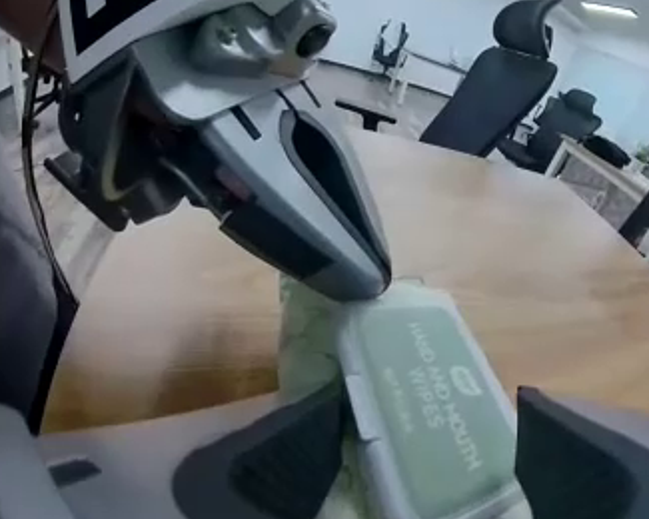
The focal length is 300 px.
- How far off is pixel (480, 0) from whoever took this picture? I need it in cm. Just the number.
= 359.8
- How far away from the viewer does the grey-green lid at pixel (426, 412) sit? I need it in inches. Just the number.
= 4.2
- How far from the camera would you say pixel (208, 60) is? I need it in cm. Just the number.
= 9.0
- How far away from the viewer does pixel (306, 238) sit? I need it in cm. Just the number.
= 11.7
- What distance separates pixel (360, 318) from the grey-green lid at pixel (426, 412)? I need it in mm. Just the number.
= 50
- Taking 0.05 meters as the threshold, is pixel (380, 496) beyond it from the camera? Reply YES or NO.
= YES
